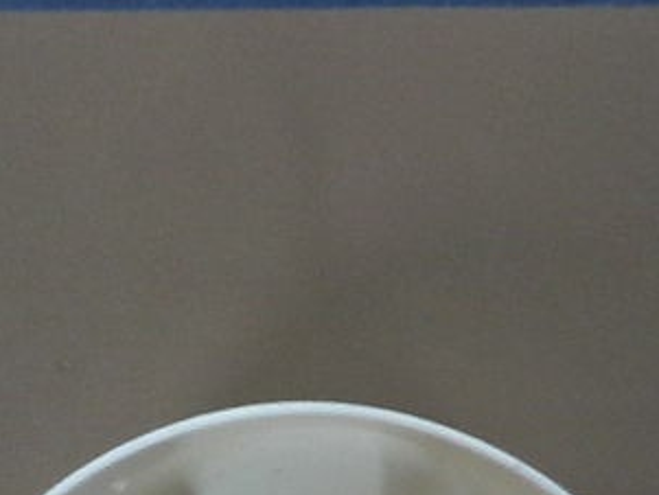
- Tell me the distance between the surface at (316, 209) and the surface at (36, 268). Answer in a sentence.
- The distance is about 5.3 cm.
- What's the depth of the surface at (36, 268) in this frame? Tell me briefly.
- Approximately 19.1 cm.
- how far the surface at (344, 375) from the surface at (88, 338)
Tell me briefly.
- Roughly 4.8 cm in a straight line.
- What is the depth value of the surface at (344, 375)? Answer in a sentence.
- The surface at (344, 375) sits about 19.0 cm away.
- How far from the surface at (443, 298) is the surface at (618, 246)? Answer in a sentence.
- It's about 3.4 cm.
